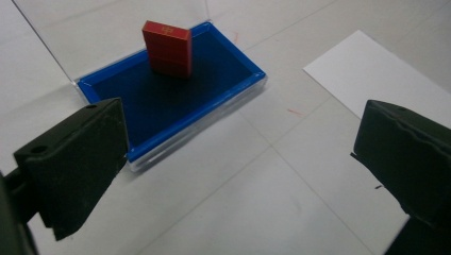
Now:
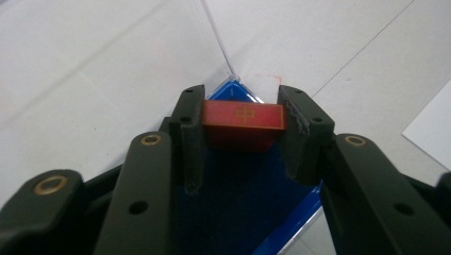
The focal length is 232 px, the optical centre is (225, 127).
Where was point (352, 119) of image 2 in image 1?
[276, 59]
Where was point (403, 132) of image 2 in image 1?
[303, 68]
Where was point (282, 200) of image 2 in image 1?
[229, 80]
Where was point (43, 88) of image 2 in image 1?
[74, 13]
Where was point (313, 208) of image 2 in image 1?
[246, 85]
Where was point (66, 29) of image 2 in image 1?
out of view
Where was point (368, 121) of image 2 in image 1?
[285, 61]
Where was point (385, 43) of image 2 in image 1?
[300, 27]
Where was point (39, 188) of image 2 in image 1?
on the gripper
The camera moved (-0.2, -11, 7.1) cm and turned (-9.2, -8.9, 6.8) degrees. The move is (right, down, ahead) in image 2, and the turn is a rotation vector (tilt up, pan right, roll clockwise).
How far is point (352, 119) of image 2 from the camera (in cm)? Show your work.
In image 1: (276, 59)
Lens distortion: small
Corrected for the turn = (276, 59) rotated by (9.2, 8.9, -6.8) degrees = (308, 3)
Parallax in y = 3 - 119 = -116 px
Pixels from centre = 3 - 127 = -124 px
Depth = (focal length * move down - pixels from centre * move ahead) / parallax = (232 * (-11) - (-124) * 7.1) / (-116) = (-2552 - (-880.4)) / (-116) = -1671.6 / (-116) = 14.4 cm
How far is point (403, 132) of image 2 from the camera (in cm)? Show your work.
In image 1: (303, 68)
Lens distortion: small
Corrected for the turn = (303, 68) rotated by (9.2, 8.9, -6.8) degrees = (341, 8)
Parallax in y = 8 - 132 = -124 px
Pixels from centre = 8 - 127 = -119 px
Depth = (focal length * move down - pixels from centre * move ahead) / parallax = (232 * (-11) - (-119) * 7.1) / (-124) = (-2552 - (-844.9)) / (-124) = -1707.1 / (-124) = 13.8 cm
